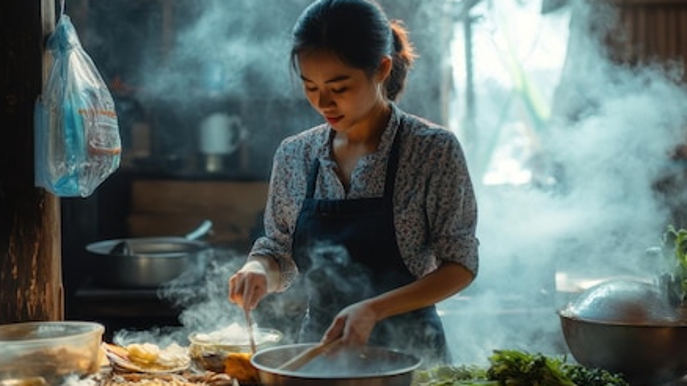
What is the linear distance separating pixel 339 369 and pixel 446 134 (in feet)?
3.30

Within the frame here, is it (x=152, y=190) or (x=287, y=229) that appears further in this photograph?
(x=152, y=190)

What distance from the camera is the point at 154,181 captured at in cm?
645

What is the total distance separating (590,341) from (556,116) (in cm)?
497

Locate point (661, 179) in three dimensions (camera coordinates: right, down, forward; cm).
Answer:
(287, -12, 748)

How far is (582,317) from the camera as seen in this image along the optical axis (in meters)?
2.83

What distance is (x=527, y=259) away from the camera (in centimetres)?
577

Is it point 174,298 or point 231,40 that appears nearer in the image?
point 174,298

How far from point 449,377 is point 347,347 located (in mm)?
428

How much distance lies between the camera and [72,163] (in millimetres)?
3080

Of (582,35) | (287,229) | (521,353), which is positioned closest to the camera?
(521,353)

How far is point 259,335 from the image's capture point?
3.10 metres

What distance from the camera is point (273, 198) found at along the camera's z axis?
3.38 m

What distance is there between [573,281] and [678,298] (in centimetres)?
265

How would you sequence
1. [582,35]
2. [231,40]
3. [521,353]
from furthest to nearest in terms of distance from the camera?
[582,35]
[231,40]
[521,353]

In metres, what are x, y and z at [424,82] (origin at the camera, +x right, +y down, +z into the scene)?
(0.62, -0.84, 6.35)

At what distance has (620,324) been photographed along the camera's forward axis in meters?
2.74

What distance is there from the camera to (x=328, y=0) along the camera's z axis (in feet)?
9.73

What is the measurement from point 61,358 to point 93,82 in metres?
1.11

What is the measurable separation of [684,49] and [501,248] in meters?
3.42

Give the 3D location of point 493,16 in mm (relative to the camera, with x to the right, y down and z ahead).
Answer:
(1372, -1614, 7647)

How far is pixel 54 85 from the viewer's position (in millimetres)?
3120

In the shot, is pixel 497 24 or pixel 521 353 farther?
pixel 497 24
